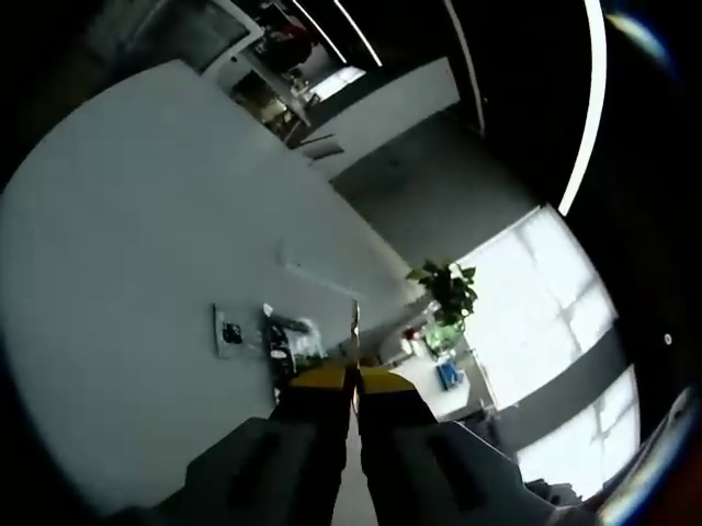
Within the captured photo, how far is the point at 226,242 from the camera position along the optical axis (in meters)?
0.283

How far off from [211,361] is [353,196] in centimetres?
337.5

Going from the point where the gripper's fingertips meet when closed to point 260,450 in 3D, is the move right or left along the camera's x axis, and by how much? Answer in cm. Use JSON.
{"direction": "left", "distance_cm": 2.4}

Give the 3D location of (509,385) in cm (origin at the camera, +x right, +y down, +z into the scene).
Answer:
(162.6, 129.2, 179.9)

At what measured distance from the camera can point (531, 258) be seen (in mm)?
2118

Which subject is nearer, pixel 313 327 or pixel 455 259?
pixel 313 327

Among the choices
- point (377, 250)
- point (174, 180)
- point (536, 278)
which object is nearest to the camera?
point (174, 180)

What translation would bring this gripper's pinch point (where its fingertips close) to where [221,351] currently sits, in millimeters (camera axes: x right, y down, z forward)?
(-131, 38, 69)

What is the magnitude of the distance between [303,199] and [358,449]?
60.3 centimetres

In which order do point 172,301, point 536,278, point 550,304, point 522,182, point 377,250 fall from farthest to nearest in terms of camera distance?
point 522,182
point 536,278
point 550,304
point 377,250
point 172,301

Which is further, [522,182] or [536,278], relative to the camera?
[522,182]

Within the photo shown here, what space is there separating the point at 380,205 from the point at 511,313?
2.185 metres

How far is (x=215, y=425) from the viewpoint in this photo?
13.8 cm

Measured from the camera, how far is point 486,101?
2.148m

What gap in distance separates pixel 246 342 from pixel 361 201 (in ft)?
10.571

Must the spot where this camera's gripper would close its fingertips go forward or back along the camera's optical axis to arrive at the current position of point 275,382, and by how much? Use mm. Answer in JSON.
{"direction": "forward", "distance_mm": 103}

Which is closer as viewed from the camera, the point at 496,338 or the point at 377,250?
the point at 377,250

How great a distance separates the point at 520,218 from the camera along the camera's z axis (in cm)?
223.3

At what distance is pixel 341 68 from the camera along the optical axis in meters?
4.249

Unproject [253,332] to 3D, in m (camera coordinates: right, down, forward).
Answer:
(-0.119, 0.082, 0.247)

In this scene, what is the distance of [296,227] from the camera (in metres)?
0.503

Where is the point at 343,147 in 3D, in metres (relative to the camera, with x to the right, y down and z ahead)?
(-0.136, -1.402, 2.591)

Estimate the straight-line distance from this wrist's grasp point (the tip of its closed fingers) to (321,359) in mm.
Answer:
221

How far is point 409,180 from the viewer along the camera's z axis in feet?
9.977

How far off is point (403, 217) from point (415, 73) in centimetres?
185.1

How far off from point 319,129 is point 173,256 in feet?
8.441

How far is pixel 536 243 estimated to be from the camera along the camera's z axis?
6.963 feet
